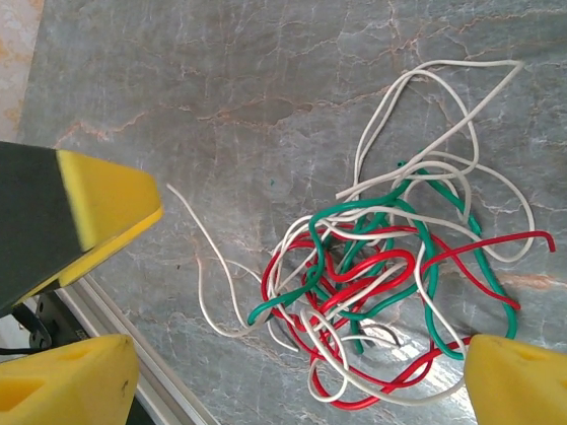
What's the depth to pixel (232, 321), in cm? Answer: 25.8 cm
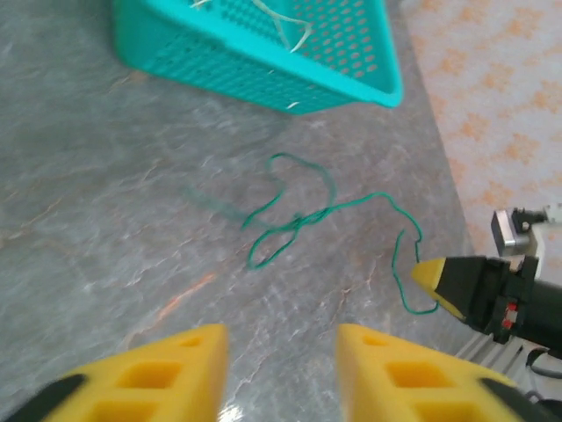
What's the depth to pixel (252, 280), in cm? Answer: 29.1 cm
